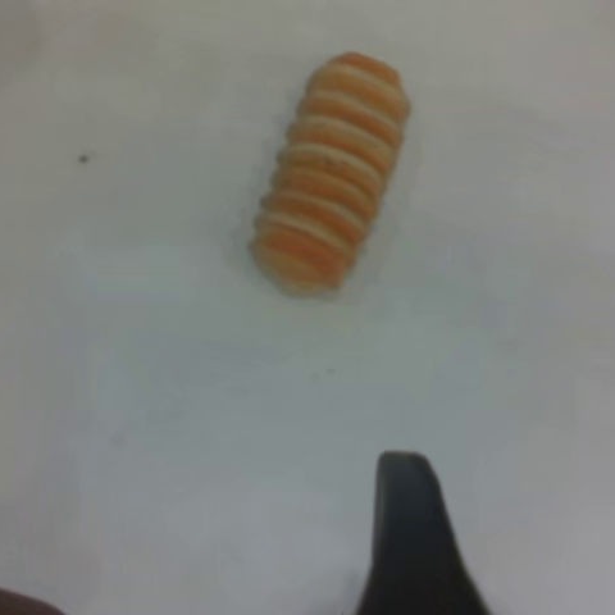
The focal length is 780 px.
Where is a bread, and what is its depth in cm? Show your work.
Pixel: (345, 137)
Edge pixels: (280, 155), (382, 192)
Size in pixels = sqrt((382 - 280)^2 + (192 - 155)^2) = 109 px
Actual size: about 6.0 cm
Distance from the camera = focal length * actual size / size in pixels = 780 * 6.0 / 109 = 42.9 cm
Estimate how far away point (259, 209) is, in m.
0.455
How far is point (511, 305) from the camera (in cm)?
43.3
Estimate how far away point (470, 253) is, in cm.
44.5
